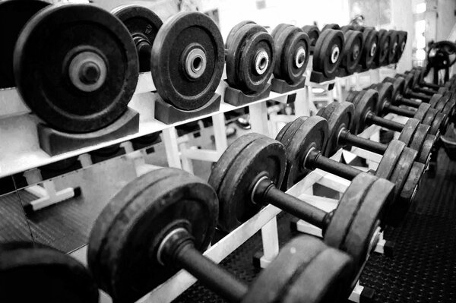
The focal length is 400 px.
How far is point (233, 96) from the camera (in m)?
0.903
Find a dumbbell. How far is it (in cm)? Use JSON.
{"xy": [263, 184], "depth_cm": 72.3}
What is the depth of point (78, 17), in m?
0.570
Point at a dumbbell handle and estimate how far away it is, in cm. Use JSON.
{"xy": [289, 203], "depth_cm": 69.8}
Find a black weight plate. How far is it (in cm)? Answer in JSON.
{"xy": [62, 60], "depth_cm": 58.3}
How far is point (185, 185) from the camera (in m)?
0.564
